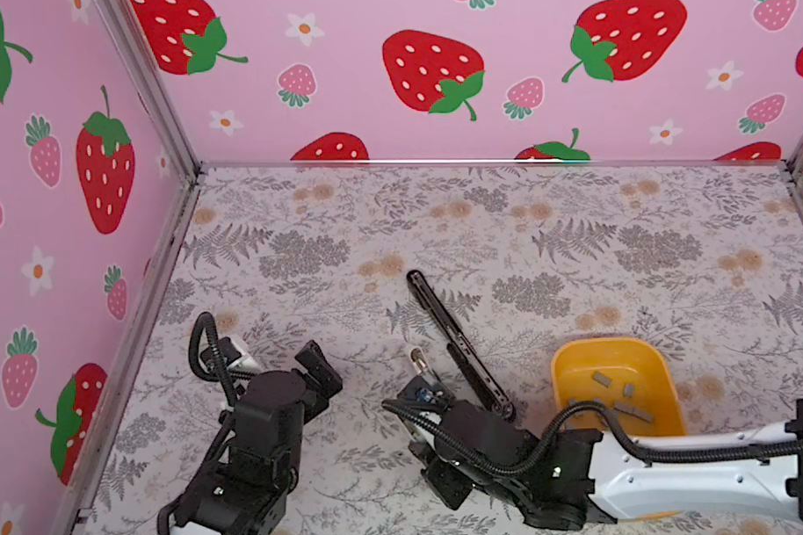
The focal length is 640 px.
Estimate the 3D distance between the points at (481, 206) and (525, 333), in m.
0.276
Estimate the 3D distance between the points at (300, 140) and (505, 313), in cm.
52.7
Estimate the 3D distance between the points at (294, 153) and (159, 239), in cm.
29.6
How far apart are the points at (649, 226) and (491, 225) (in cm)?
28.4
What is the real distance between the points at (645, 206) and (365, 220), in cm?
51.1
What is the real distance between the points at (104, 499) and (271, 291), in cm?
36.7
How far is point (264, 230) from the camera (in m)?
1.137
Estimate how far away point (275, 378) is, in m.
0.656
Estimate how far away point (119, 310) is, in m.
1.037
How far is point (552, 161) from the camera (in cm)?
129.2
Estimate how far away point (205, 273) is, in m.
1.081
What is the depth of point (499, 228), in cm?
114.4
